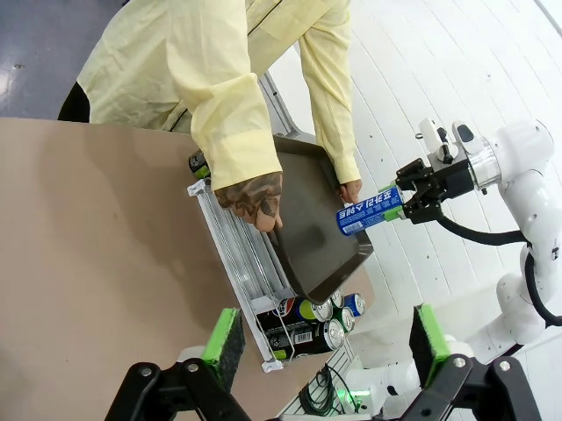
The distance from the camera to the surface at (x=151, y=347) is 39.6 centimetres.
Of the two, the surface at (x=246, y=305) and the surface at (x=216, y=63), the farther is the surface at (x=246, y=305).
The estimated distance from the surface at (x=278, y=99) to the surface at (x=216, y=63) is 90.2 centimetres.
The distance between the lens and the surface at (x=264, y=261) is 66.0 centimetres.
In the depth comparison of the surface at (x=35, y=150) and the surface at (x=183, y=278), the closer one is the surface at (x=35, y=150).
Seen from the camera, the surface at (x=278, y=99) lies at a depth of 121.5 centimetres.
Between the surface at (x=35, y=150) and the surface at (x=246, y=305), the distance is 44.4 centimetres.
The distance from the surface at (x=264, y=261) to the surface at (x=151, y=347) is 31.6 centimetres.
